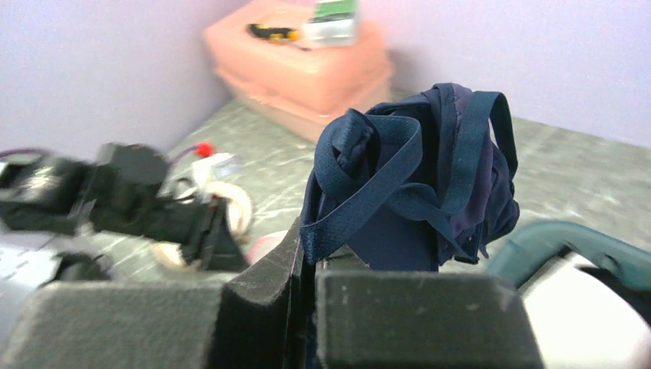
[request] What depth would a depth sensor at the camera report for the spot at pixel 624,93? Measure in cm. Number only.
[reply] 55
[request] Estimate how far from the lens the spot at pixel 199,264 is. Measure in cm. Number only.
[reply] 44
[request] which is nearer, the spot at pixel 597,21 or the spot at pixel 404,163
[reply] spot at pixel 404,163
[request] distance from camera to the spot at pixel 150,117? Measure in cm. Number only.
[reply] 81
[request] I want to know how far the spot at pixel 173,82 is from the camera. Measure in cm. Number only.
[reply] 83
